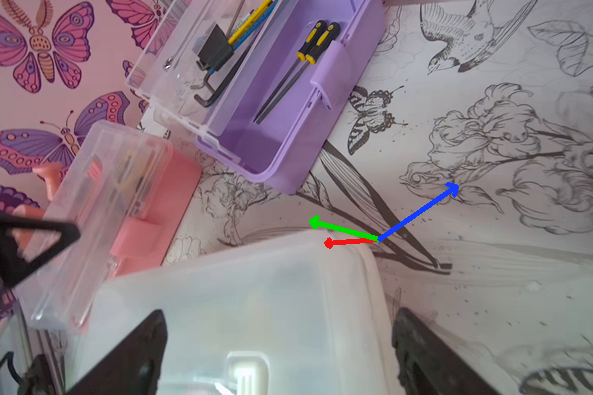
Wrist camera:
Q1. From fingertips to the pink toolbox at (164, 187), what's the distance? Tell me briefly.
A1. Around 13.0 in, I'd say.

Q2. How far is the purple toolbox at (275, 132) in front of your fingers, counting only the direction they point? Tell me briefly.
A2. I'd say 12.2 in.

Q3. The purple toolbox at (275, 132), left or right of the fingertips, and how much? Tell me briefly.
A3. Close to 0.3 in left.

